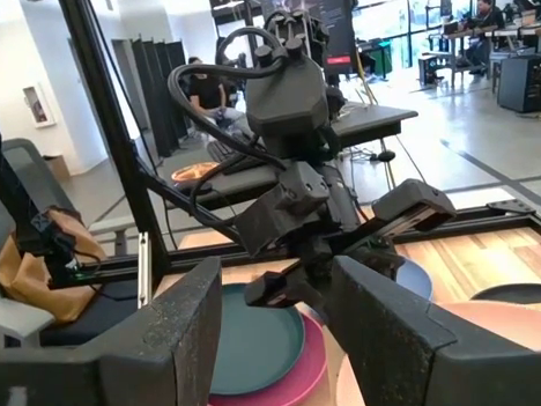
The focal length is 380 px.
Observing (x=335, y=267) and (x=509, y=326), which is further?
(x=509, y=326)

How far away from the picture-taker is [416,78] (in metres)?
5.311

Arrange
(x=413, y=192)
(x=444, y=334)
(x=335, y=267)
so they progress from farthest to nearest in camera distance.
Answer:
1. (x=413, y=192)
2. (x=335, y=267)
3. (x=444, y=334)

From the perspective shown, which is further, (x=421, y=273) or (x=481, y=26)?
(x=481, y=26)

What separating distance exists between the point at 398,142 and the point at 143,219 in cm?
361.4

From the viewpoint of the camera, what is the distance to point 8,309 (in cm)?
103.6

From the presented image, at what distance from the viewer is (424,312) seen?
0.240 ft

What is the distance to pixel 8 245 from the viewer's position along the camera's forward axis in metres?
1.145

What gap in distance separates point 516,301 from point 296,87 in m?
0.467

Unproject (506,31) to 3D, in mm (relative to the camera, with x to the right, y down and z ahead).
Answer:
(2716, -1972, 4525)

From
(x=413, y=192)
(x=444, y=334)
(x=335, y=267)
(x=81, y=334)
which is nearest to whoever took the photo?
(x=444, y=334)

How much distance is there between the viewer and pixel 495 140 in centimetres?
354.8

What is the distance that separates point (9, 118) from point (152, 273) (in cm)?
524.4

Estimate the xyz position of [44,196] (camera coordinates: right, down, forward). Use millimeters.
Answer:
(-834, -26, 1327)

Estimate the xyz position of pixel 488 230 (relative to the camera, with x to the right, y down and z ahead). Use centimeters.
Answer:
(40.8, 5.2, 73.3)

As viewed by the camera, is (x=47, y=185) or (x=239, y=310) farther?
(x=47, y=185)

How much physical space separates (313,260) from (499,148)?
12.012 ft

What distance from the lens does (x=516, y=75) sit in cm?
414.4

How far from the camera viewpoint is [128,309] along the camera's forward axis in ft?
3.858

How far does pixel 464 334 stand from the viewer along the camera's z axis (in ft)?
0.214

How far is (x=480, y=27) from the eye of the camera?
192.69 inches

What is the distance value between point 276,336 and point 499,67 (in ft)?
16.684
